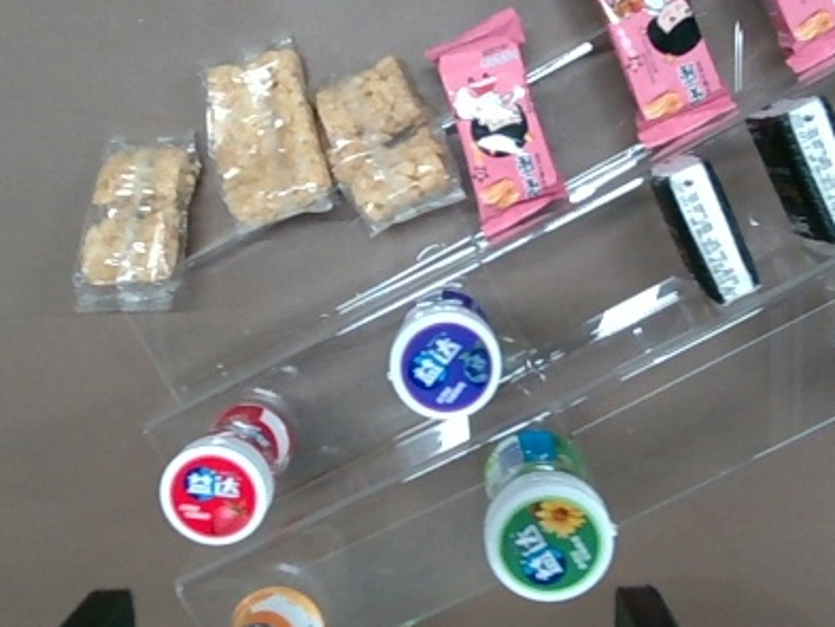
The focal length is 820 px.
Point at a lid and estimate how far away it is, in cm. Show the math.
Location: (549, 528)
Endpoints: (550, 470), (550, 600)
Size in pixels = 600 - 470 = 130 px
Real size ≈ 5.7 cm
Depth = focal length * real size / size in pixels = 820 * 5.7 / 130 = 36.0 cm
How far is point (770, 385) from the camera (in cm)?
57.0
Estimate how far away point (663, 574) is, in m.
0.597
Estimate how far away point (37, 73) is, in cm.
54.9
